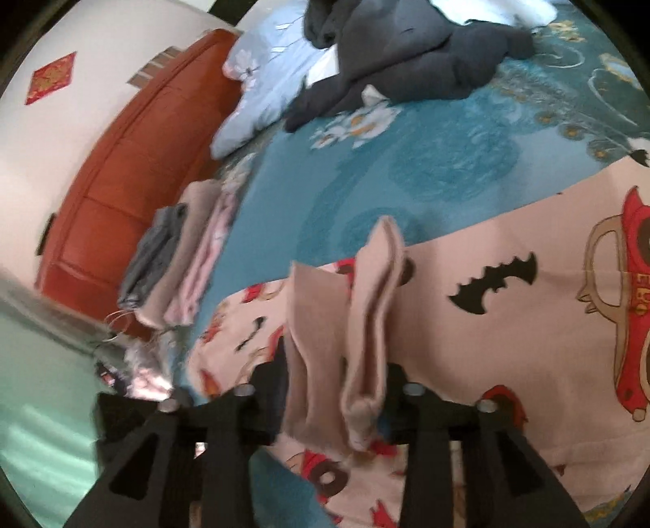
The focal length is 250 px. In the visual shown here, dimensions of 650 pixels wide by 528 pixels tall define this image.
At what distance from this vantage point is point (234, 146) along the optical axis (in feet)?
2.507

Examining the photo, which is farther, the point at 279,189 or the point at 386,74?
the point at 279,189

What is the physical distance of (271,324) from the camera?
22.8 cm

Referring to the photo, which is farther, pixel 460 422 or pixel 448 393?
pixel 448 393

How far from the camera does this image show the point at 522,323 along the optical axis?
8.1cm

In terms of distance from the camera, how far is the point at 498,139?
0.128 meters

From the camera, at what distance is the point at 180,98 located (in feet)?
2.570

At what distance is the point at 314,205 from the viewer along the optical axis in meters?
0.279

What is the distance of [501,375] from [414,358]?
0.045m

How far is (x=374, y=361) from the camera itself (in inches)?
3.95

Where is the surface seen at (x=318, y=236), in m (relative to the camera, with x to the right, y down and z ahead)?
(-0.006, -0.043, 0.247)

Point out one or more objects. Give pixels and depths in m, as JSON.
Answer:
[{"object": "orange-brown headboard", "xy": [133, 163], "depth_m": 0.695}]

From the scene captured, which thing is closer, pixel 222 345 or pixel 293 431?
pixel 293 431

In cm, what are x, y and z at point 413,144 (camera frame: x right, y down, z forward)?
(8.3, -12.4, 19.4)

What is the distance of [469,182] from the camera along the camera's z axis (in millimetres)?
141

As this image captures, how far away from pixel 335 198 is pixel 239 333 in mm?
179

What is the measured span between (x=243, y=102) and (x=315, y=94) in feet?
1.998
